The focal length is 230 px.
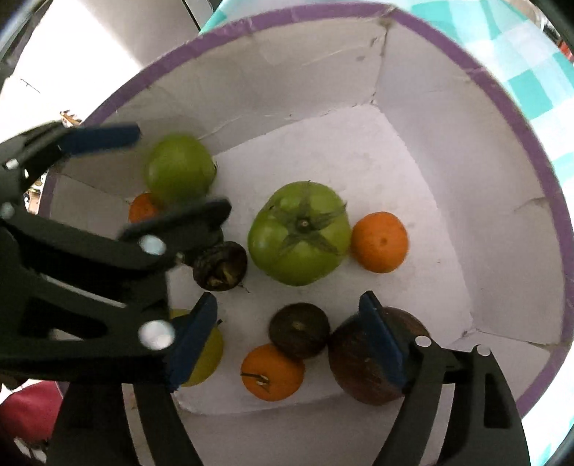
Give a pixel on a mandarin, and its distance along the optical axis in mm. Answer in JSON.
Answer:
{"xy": [379, 242], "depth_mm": 143}

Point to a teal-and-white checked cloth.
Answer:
(544, 86)

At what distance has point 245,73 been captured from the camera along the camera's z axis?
5.74 inches

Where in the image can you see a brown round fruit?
(375,357)

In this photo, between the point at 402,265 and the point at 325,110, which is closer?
the point at 402,265

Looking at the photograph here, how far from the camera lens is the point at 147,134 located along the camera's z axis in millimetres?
160

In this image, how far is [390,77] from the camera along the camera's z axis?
15.2 cm

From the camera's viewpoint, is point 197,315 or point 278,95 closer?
point 197,315

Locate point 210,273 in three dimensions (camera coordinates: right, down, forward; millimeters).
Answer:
(-57, 30, 160)

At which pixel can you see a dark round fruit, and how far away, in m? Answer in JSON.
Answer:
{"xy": [298, 330], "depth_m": 0.139}

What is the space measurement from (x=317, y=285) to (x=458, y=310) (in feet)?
0.43

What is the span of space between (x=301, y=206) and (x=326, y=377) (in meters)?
0.14

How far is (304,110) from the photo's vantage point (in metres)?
0.20

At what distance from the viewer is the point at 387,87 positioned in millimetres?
164

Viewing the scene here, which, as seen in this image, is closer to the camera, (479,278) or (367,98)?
(479,278)

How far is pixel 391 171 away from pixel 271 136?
0.12 metres

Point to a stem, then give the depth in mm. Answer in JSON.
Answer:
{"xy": [256, 376], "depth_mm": 133}

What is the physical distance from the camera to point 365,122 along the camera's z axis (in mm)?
195

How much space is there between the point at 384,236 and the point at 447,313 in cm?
9.7

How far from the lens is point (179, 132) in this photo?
0.18 metres

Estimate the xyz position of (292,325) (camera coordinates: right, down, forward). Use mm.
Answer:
(3, 61, 142)

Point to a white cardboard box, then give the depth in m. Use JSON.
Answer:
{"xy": [427, 115], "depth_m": 0.138}

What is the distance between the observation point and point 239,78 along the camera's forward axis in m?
0.15
